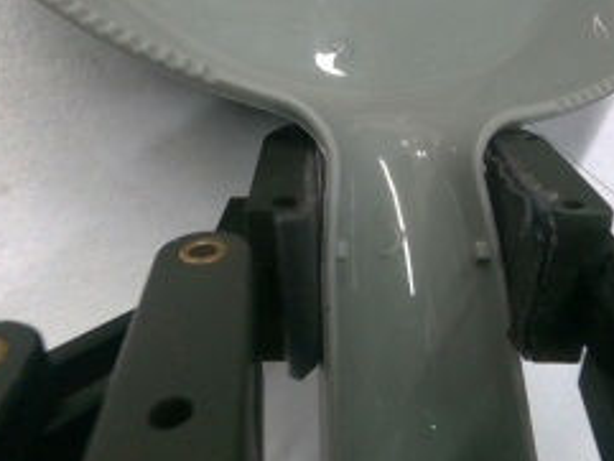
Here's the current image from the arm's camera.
<question>Estimate how far from the lens the spot at pixel x=406, y=449 is.</question>
<answer>3.1 in.</answer>
<question>How far is the spot at pixel x=347, y=273 located from the spot at pixel x=169, y=174?</question>
<answer>2.1 in.</answer>
<question>Looking at this photo, what's the depth of the spot at pixel x=169, y=174?</question>
<answer>4.9 in.</answer>
<question>For the log: distance between the spot at pixel x=406, y=449 and the spot at pixel x=309, y=36?</question>
<answer>3.5 in.</answer>
<question>What distance separates the spot at pixel x=549, y=192 from the camera?</question>
<answer>3.2 in.</answer>
